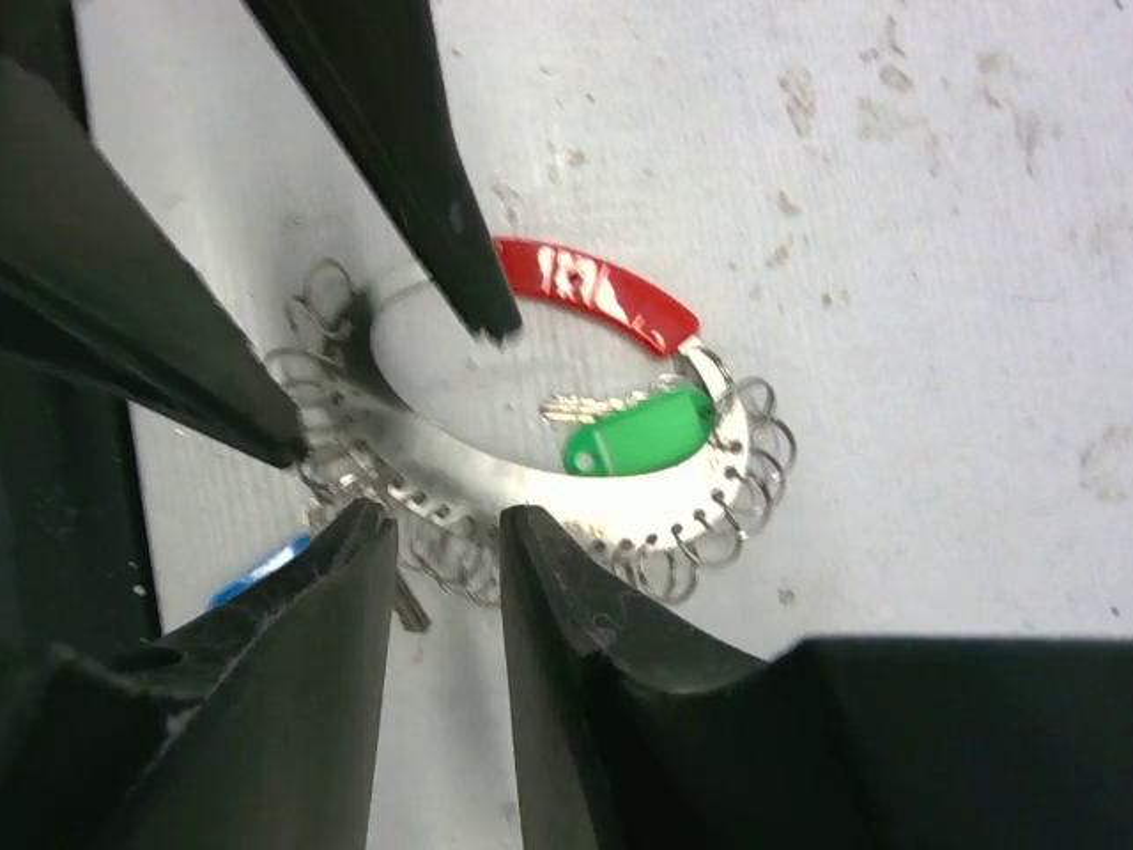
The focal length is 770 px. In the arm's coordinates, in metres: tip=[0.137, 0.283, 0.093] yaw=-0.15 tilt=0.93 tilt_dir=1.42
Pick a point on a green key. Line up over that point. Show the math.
Green key: pixel (645, 438)
Where the gripper would land: (450, 498)
Error right in the image ≈ 0.061 m
Error up in the image ≈ 0.019 m
Image right, in the arm's axes = (cos(yaw), sin(yaw)) = (cos(-0.15), sin(-0.15)) = (0.989, -0.149)
Image up, in the arm's axes = (-sin(yaw), cos(yaw)) = (0.149, 0.989)
Move = error right × image right + error up × image up = 0.061 × (0.989, -0.149) + 0.019 × (0.149, 0.989) = (0.063, 0.010) m
New position = tip + move = (0.137, 0.283) + (0.063, 0.010) = (0.200, 0.293) m
Length of the move = √(0.063² + 0.010²) = 0.064 m
Lined up before the move (within 0.02 m)? 0.064 ≥ 0.02, so no
